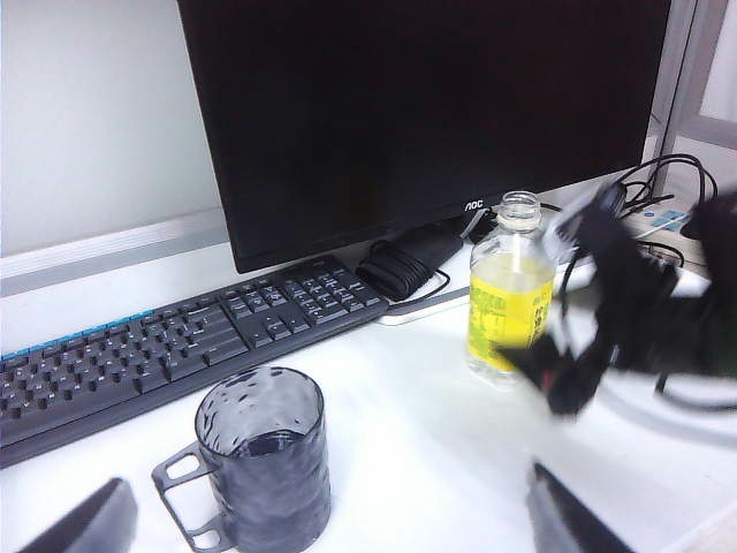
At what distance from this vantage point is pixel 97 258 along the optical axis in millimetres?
513

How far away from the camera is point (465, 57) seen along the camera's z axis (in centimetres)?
49.2

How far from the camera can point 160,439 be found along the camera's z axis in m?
0.423

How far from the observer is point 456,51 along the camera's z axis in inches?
19.07

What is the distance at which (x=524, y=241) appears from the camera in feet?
1.303

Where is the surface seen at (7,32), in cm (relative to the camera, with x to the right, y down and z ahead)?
(-29.6, -19.5, 41.4)

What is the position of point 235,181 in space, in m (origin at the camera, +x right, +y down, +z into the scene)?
(-0.121, -0.082, 0.444)

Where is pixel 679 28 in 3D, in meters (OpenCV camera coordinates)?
(0.440, -0.364, 0.763)

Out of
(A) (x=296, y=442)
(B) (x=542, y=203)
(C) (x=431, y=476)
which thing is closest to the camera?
(A) (x=296, y=442)

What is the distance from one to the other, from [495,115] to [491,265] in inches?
8.09

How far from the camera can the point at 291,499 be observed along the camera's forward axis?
0.311m

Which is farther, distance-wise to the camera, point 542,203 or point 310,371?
point 542,203

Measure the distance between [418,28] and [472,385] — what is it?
0.317m

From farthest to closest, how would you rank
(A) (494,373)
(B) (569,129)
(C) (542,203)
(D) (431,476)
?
1. (C) (542,203)
2. (B) (569,129)
3. (A) (494,373)
4. (D) (431,476)

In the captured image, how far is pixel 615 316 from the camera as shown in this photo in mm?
335

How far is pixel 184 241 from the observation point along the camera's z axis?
0.549 meters

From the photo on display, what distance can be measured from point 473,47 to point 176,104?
286 millimetres

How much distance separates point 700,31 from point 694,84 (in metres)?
0.076

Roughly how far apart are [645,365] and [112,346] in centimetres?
45.0

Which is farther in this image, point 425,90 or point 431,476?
point 425,90

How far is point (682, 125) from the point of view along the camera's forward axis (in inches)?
32.81

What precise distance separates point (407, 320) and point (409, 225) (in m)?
0.102

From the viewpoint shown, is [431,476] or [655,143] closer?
[431,476]
